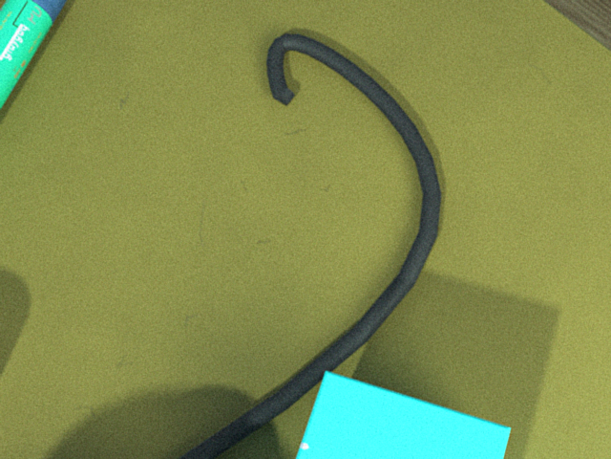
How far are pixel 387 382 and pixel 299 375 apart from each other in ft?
0.088

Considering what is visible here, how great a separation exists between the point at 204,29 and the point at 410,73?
0.258ft

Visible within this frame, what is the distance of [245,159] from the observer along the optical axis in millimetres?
316

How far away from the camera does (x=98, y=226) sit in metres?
0.311

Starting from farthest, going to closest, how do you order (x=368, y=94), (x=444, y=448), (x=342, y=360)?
1. (x=368, y=94)
2. (x=342, y=360)
3. (x=444, y=448)

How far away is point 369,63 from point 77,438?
6.34 inches

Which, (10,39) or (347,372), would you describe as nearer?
(347,372)

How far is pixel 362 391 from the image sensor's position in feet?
0.767

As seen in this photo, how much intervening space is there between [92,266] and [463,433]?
0.140 m

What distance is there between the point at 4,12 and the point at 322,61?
116 millimetres

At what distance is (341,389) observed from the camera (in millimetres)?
234

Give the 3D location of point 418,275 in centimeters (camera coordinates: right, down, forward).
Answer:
(3.6, 1.5, 28.9)

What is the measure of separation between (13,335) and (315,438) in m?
0.119

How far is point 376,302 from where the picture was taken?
28.5 cm

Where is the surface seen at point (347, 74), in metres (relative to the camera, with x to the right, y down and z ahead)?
(0.015, -0.054, 0.321)

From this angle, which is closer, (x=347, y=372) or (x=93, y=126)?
(x=347, y=372)

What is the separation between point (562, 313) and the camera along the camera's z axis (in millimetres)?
283

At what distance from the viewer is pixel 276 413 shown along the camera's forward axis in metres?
0.274

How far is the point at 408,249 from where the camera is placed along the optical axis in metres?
0.297

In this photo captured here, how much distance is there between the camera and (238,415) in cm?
27.9

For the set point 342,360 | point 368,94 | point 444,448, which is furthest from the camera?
point 368,94

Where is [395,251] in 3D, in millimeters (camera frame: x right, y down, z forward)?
(29, 7, 297)
